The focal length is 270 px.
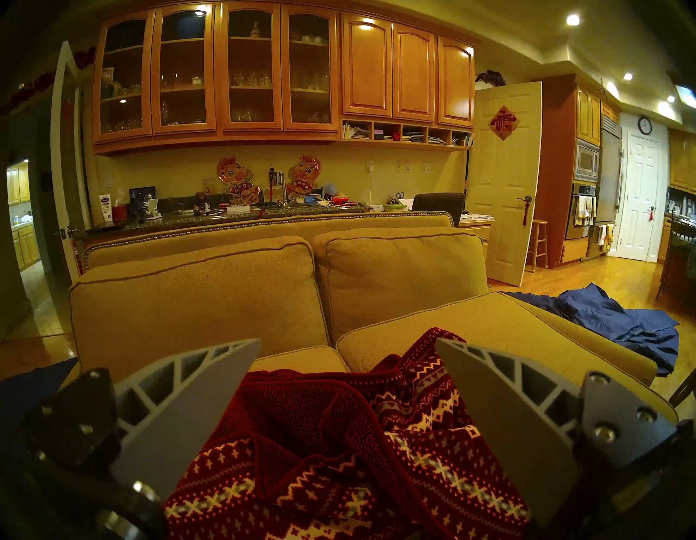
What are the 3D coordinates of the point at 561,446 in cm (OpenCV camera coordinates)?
(4.9, 4.0, 4.8)

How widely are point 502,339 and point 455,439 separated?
399mm

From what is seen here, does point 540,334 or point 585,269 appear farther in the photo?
point 585,269

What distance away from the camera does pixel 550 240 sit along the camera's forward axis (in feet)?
9.869

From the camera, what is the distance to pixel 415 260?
81.7 cm

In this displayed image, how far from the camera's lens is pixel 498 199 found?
2.576 m

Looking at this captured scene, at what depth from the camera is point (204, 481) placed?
0.252 m

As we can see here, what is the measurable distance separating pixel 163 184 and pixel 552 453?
2369mm

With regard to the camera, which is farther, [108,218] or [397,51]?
[397,51]

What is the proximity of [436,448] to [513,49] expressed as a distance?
3.351m

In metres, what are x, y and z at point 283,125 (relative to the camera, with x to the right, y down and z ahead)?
(-0.446, -1.012, 1.751)

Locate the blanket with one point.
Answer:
(339, 452)

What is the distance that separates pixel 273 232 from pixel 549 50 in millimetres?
3598

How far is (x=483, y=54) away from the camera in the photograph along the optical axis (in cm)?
227.5

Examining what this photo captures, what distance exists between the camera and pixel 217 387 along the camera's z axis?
0.080m

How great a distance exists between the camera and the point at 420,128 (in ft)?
7.142

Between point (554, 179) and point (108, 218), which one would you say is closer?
point (108, 218)

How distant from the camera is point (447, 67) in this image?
81.25 inches
